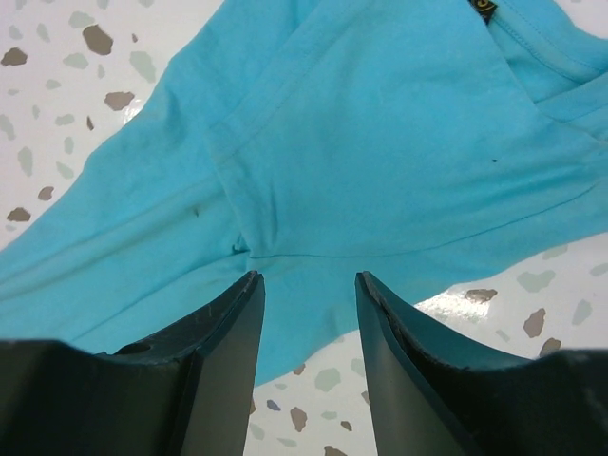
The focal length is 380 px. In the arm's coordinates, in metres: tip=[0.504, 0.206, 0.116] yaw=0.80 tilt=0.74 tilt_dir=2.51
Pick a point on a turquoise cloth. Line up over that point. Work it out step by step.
Turquoise cloth: pixel (410, 142)
Going straight down, the gripper lands at: (327, 240)
Offset right in the image ≈ 0.050 m
Offset up in the image ≈ 0.061 m
Image right, in the arm's axes = (cos(yaw), sin(yaw)) = (cos(0.80), sin(0.80)) = (0.697, 0.717)
Image up, in the arm's axes = (-sin(yaw), cos(yaw)) = (-0.717, 0.697)
Move = offset right × image right + offset up × image up = 0.050 × (0.697, 0.717) + 0.061 × (-0.717, 0.697) = (-0.009, 0.078) m
Target = tip + move = (0.504, 0.206) + (-0.009, 0.078) = (0.495, 0.284) m
Length of the move = √((-0.009)² + 0.078²) = 0.079 m
Lined up before the move (within 0.02 m)? 0.079 ≥ 0.02, so no
